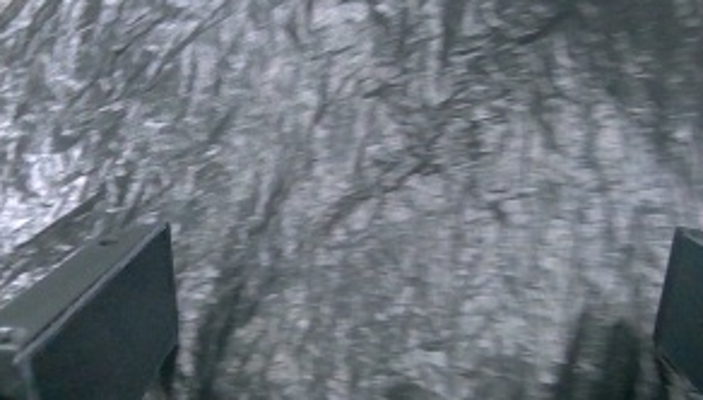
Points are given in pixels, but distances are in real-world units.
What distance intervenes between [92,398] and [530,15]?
0.428 feet

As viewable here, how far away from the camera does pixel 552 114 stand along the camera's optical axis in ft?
0.405

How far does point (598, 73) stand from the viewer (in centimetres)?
12.9

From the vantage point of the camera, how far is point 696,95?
12.6 cm

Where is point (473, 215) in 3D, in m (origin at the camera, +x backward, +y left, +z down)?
(-0.112, -0.026, 0.003)

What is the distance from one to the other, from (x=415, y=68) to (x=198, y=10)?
6.0 centimetres

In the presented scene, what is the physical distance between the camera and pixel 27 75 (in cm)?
13.1

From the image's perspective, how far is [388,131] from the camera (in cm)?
12.1

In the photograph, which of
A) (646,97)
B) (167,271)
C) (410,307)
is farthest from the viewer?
(646,97)

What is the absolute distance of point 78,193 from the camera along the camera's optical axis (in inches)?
4.56

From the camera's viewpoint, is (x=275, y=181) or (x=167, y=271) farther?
(x=275, y=181)

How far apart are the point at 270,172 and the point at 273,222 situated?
12 mm

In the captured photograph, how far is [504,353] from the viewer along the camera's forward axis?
100 millimetres

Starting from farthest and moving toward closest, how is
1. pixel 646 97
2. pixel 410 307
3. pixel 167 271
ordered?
pixel 646 97 > pixel 410 307 > pixel 167 271

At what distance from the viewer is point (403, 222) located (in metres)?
0.111

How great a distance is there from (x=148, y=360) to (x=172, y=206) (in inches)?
1.70

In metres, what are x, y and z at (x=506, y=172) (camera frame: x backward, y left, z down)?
(-0.117, -0.035, -0.006)

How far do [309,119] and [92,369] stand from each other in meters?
0.074

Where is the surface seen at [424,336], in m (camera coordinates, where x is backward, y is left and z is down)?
(-0.101, -0.014, 0.026)

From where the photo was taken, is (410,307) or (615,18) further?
(615,18)

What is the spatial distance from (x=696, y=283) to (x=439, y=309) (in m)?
0.044

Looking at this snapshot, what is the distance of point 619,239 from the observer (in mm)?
110

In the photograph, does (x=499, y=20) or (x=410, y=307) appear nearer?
(x=410, y=307)
